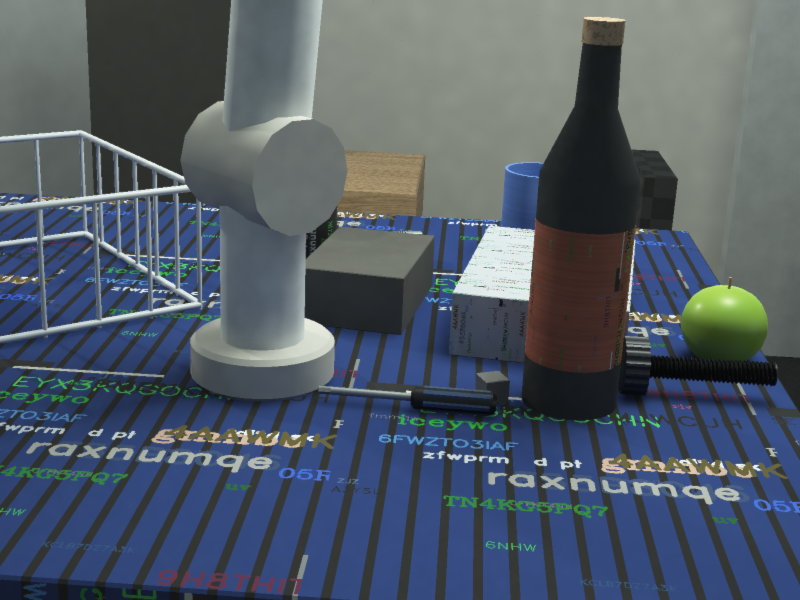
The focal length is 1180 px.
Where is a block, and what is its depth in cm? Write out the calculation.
Position in the image: (494, 384)
Endpoints: (475, 387), (508, 387)
Size in the image = 508 - 475 = 33 px
Actual size: about 2.6 cm
Depth = focal length * actual size / size in the image = 1180 * 2.6 / 33 = 93.0 cm
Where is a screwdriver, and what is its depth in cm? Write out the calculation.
Position in the image: (430, 398)
Endpoints: (318, 389), (495, 404)
Size in the image = sqrt((495 - 318)^2 + (404 - 389)^2) = 178 px
Actual size: about 13.9 cm
Depth = focal length * actual size / size in the image = 1180 * 13.9 / 178 = 92.1 cm
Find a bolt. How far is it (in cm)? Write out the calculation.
Position in the image: (685, 369)
Endpoints: (621, 365), (776, 365)
Size in the image = 776 - 621 = 155 px
Actual size: about 12.8 cm
Depth = focal length * actual size / size in the image = 1180 * 12.8 / 155 = 97.4 cm
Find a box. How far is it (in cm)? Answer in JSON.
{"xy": [368, 279], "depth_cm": 107.1}
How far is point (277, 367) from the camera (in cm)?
91.8
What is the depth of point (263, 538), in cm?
73.3
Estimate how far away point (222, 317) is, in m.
0.95
